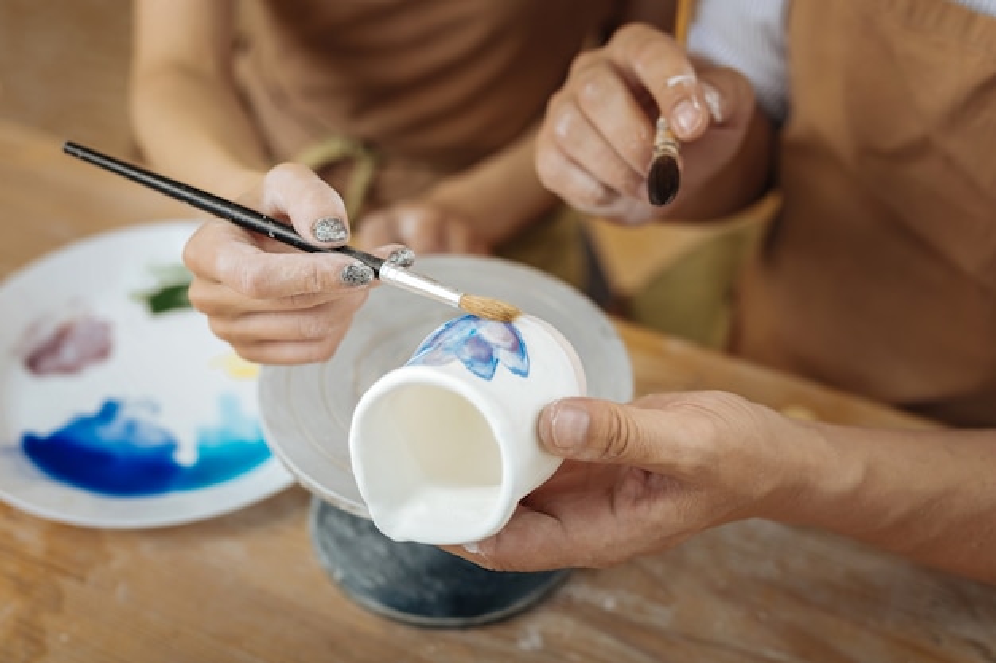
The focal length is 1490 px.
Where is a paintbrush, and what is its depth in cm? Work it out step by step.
Position in the image: (298, 240)
Edge pixels: (62, 148), (517, 317)
Apparent size = sqrt((517 - 62)^2 + (317 - 148)^2) = 485 px
Physical size ≈ 19.7 cm
Depth = focal length * physical size / apparent size = 1490 * 19.7 / 485 = 60.5 cm
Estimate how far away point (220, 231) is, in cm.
62.2
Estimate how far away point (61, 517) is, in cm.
68.1
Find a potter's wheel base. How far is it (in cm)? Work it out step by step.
Position in the image: (417, 574)
Edge pixels: (312, 542), (535, 603)
Apparent size = sqrt((535 - 312)^2 + (603 - 542)^2) = 231 px
Physical size ≈ 10.3 cm
Depth = focal length * physical size / apparent size = 1490 * 10.3 / 231 = 66.4 cm
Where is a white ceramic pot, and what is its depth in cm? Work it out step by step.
Position in the image: (460, 428)
Edge pixels: (379, 528), (548, 325)
Apparent size = sqrt((548 - 379)^2 + (528 - 325)^2) = 264 px
Physical size ≈ 10.2 cm
Depth = focal length * physical size / apparent size = 1490 * 10.2 / 264 = 57.6 cm
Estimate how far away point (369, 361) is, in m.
0.680
